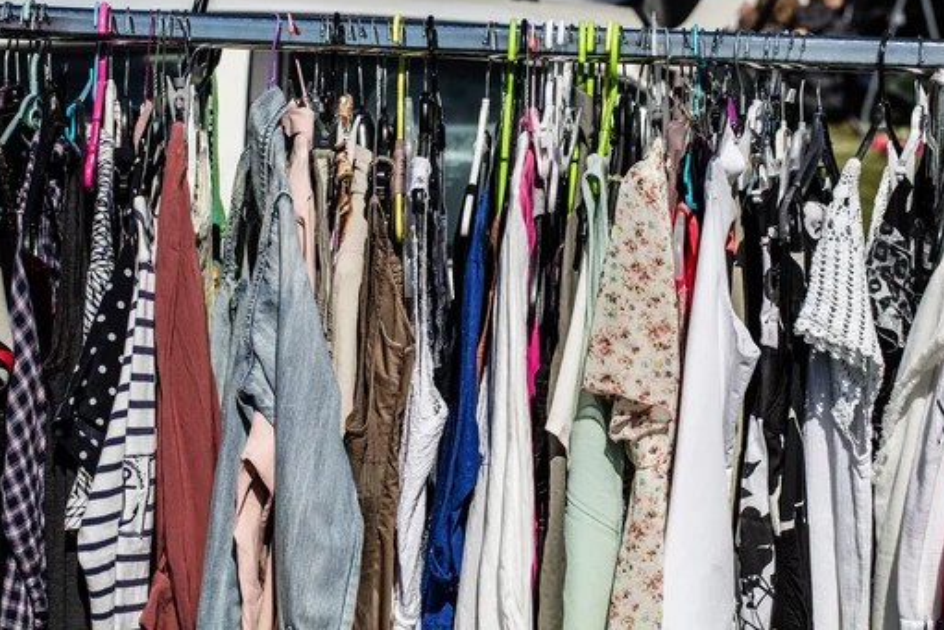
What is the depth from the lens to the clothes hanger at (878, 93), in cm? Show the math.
Edges: (880, 37), (871, 144)
Real size across the line of sight ≈ 18.9 cm
Size in the image = √((880 - 871)² + (144 - 37)²) = 107 px
Focal length ≈ 2810 px
Distance from the camera = focal length · real size / size in the image = 2810 · 18.9 / 107 = 496.3 cm
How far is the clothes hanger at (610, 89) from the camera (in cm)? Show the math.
Edges: (615, 23), (605, 156)
Real size across the line of sight ≈ 23.6 cm
Size in the image = √((615 - 605)² + (156 - 23)²) = 133 px
Distance from the camera = focal length · real size / size in the image = 2810 · 23.6 / 133 = 498.6 cm
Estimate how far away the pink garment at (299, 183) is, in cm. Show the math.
Edges: (307, 105), (309, 279)
Real size across the line of sight ≈ 30.0 cm
Size in the image = √((309 - 307)² + (279 - 105)²) = 174 px
Distance from the camera = focal length · real size / size in the image = 2810 · 30.0 / 174 = 484.5 cm
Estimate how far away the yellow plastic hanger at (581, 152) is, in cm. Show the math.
Edges: (587, 23), (575, 209)
Real size across the line of sight ≈ 33.1 cm
Size in the image = √((587 - 575)² + (209 - 23)²) = 186 px
Distance from the camera = focal length · real size / size in the image = 2810 · 33.1 / 186 = 500.1 cm
